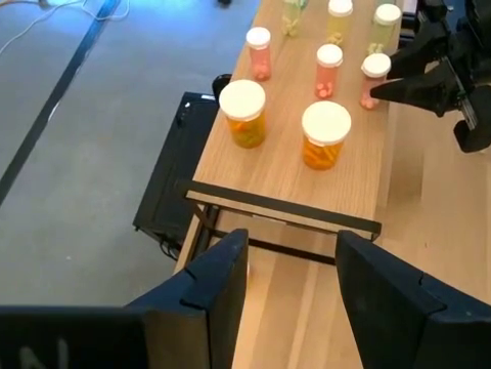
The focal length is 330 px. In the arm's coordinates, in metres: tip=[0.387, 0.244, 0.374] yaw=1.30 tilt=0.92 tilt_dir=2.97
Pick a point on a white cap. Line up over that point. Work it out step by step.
White cap: at (325, 118)
Going straight down, the gripper lands at: (307, 357)
Offset right in the image ≈ 0.033 m
Offset up in the image ≈ 0.188 m
Image right, in the arm's axes = (cos(yaw), sin(yaw)) = (cos(1.30), sin(1.30)) = (0.267, 0.964)
Image up, in the arm's axes = (-sin(yaw), cos(yaw)) = (-0.964, 0.267)
Move = offset right · image right + offset up · image up = 0.033 · (0.267, 0.964) + 0.188 · (-0.964, 0.267) = (-0.172, 0.082) m
Goal = tip + move = (0.387, 0.244) + (-0.172, 0.082) = (0.215, 0.326) m
Distance to move = √((-0.172)² + 0.082²) = 0.191 m
Lined up before moving (within 0.02 m)? 0.191 ≥ 0.02, so no
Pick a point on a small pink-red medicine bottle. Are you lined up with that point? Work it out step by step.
Small pink-red medicine bottle: at (375, 67)
Going straight down, the gripper lands at: (307, 357)
Offset right in the image ≈ 0.092 m
Offset up in the image ≈ 0.255 m
Image right, in the arm's axes = (cos(yaw), sin(yaw)) = (cos(1.30), sin(1.30)) = (0.267, 0.964)
Image up, in the arm's axes = (-sin(yaw), cos(yaw)) = (-0.964, 0.267)
Move = offset right · image right + offset up · image up = 0.092 · (0.267, 0.964) + 0.255 · (-0.964, 0.267) = (-0.221, 0.157) m
Goal = tip + move = (0.387, 0.244) + (-0.221, 0.157) = (0.166, 0.401) m
Distance to move = √((-0.221)² + 0.157²) = 0.271 m
Lined up (within 0.02 m)? 0.271 ≥ 0.02, so no
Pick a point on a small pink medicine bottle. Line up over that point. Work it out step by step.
Small pink medicine bottle: at (257, 37)
Going straight down, the gripper lands at: (307, 357)
Offset right in the image ≈ -0.033 m
Offset up in the image ≈ 0.307 m
Image right, in the arm's axes = (cos(yaw), sin(yaw)) = (cos(1.30), sin(1.30)) = (0.267, 0.964)
Image up, in the arm's axes = (-sin(yaw), cos(yaw)) = (-0.964, 0.267)
Move = offset right · image right + offset up · image up = -0.033 · (0.267, 0.964) + 0.307 · (-0.964, 0.267) = (-0.305, 0.050) m
Goal = tip + move = (0.387, 0.244) + (-0.305, 0.050) = (0.082, 0.294) m
Distance to move = √((-0.305)² + 0.050²) = 0.309 m
Lined up before moving (within 0.02 m)? 0.309 ≥ 0.02, so no
